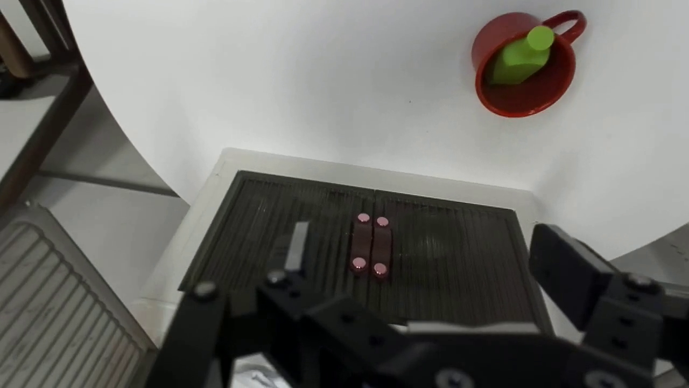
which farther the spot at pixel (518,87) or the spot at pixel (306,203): The spot at pixel (306,203).
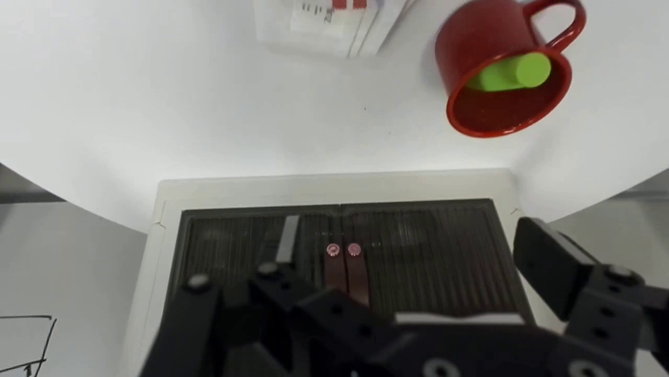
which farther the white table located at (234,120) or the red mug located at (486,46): The white table.
